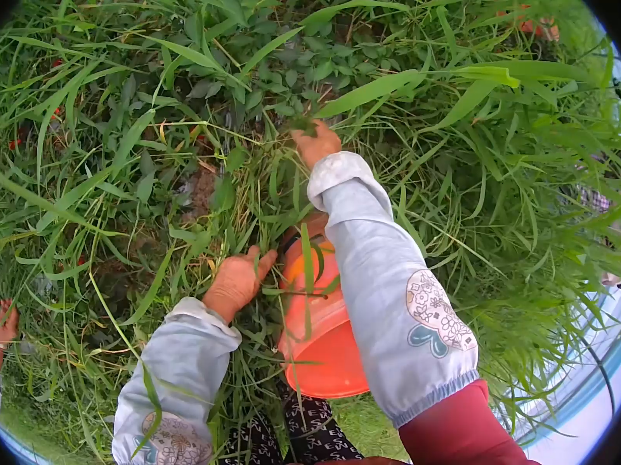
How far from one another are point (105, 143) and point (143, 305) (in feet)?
0.795

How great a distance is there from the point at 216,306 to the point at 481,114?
17.69 inches

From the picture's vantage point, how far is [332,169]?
11.20 inches

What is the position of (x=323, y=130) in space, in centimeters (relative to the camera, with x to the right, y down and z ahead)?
(2.1, -16.0, 34.9)

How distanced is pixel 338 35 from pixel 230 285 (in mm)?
469

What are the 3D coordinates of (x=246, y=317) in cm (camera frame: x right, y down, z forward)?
(-12.3, 16.7, 43.2)

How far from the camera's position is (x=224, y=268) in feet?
1.254

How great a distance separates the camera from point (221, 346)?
0.281 meters

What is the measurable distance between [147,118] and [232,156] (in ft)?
0.395

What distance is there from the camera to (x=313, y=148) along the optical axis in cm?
33.0

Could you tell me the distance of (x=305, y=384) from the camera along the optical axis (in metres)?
0.405

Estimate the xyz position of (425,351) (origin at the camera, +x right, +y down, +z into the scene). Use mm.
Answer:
(89, 91, 150)

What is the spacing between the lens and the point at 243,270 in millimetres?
386

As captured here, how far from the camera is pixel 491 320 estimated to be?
1.095ft

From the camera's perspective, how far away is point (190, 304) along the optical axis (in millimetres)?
291

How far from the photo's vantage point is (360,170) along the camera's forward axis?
0.278 metres
